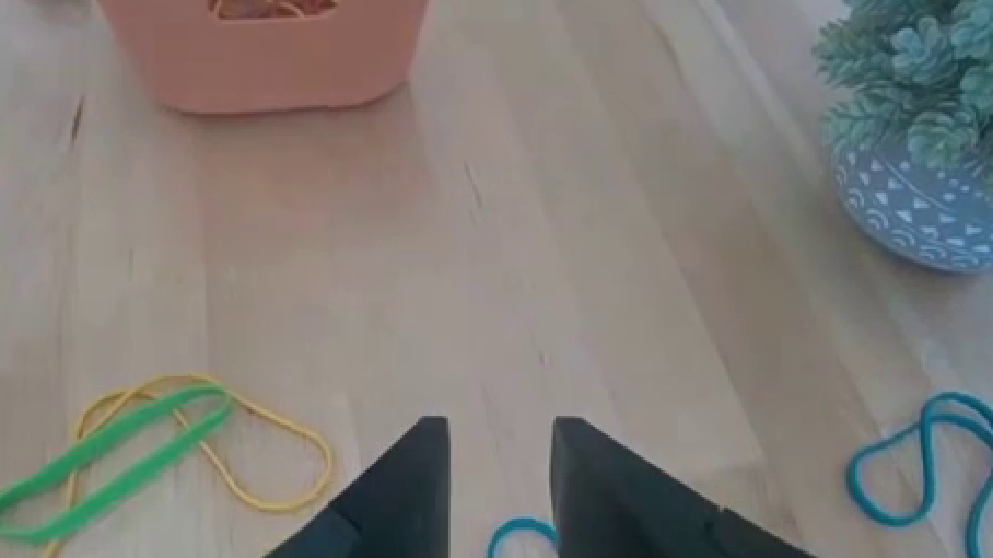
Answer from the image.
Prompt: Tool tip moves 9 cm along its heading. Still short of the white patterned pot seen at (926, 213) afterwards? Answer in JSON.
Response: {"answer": true}

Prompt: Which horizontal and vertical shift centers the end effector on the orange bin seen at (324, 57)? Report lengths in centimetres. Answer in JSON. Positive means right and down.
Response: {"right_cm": -5.5, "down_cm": -6.4}

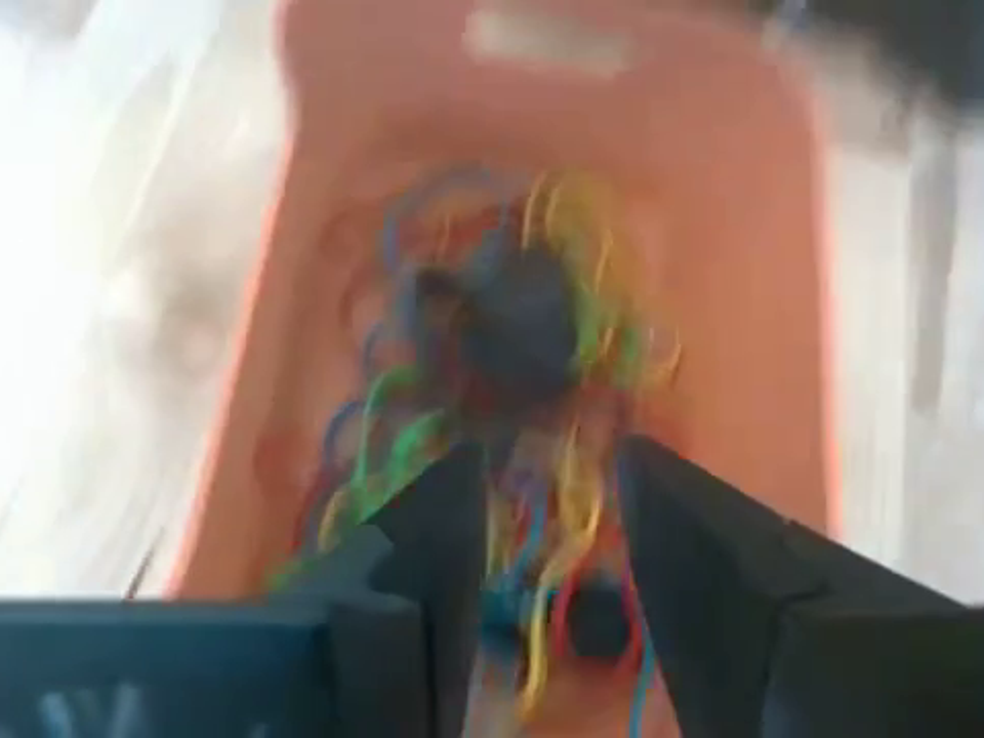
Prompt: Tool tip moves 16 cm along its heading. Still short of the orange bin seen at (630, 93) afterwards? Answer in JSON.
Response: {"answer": false}

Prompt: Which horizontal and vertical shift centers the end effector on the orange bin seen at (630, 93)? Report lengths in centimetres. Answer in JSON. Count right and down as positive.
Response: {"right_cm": 3.4, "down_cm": -6.3}

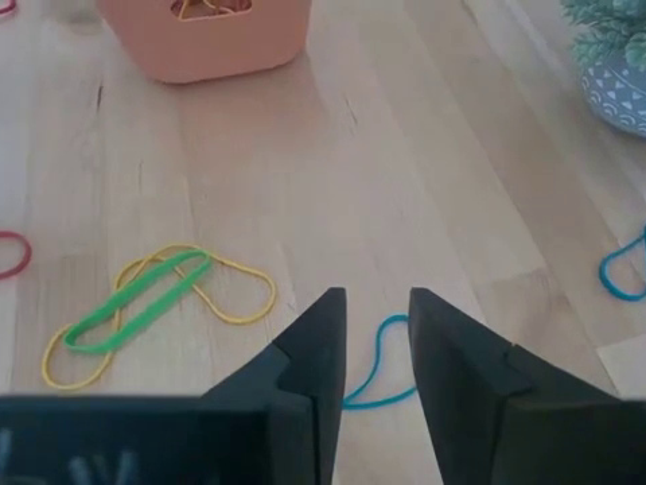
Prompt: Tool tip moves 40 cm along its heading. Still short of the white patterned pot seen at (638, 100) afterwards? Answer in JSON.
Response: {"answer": false}

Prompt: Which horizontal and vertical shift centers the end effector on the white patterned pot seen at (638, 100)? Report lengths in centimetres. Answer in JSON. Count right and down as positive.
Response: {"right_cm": 16.8, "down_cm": -4.4}

